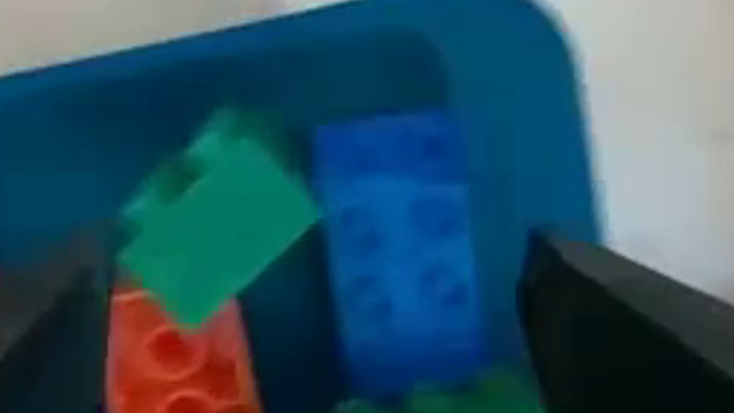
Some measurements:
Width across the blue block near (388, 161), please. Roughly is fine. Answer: Roughly 3cm.
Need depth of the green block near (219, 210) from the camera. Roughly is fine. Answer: Roughly 16cm.
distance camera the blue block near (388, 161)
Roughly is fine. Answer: Roughly 20cm.
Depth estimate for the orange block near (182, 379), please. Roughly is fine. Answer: Roughly 21cm.
